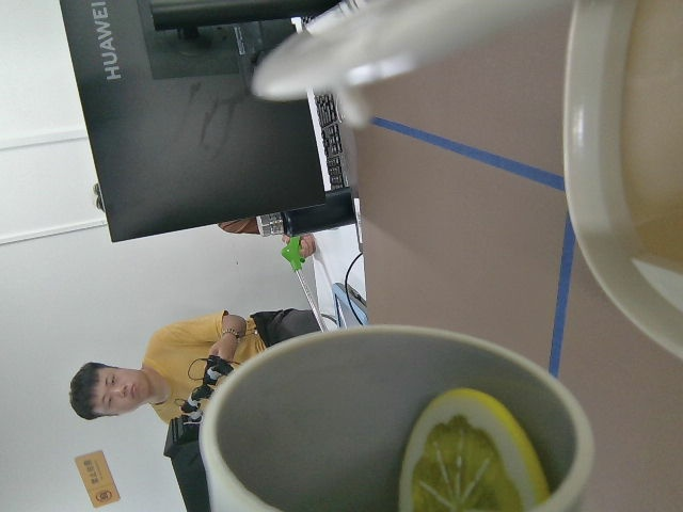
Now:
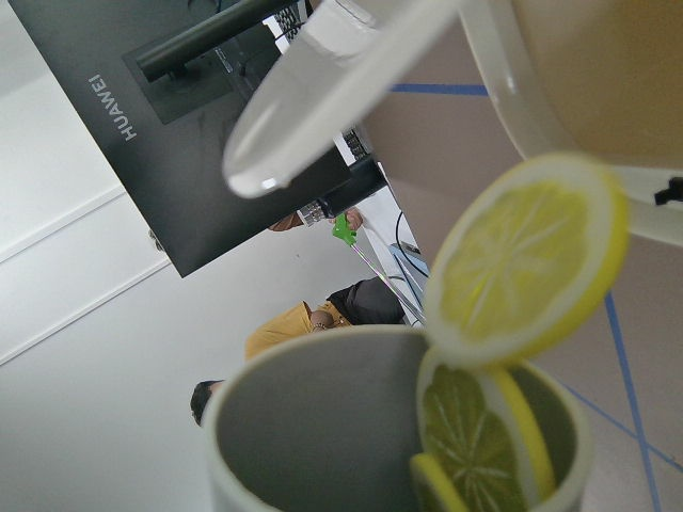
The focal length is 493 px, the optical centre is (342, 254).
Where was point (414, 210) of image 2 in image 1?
[376, 257]
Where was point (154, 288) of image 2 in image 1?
[78, 244]
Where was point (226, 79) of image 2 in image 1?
[235, 60]
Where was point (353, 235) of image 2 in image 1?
[301, 261]
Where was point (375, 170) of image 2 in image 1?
[348, 205]
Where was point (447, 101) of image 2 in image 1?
[453, 160]
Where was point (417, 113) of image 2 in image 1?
[417, 162]
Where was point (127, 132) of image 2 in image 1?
[111, 71]
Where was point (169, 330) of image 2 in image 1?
[77, 292]
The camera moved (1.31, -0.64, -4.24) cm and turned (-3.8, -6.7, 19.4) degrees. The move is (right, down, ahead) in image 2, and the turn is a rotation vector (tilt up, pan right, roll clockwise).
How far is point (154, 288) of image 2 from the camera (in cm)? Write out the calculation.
In image 1: (78, 244)
Lens distortion: small
With the camera's turn undone = (78, 244) rotated by (3.8, 6.7, -19.4) degrees = (153, 287)
Disparity in x = 153 - 154 = -1 px, too small to triangulate
Estimated depth ~ 261.5 cm
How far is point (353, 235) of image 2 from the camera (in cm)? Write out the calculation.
In image 1: (301, 261)
Lens distortion: small
With the camera's turn undone = (301, 261) rotated by (3.8, 6.7, -19.4) degrees = (357, 232)
Disparity in x = 357 - 353 = 4 px, too small to triangulate
Estimated depth ~ 146.3 cm
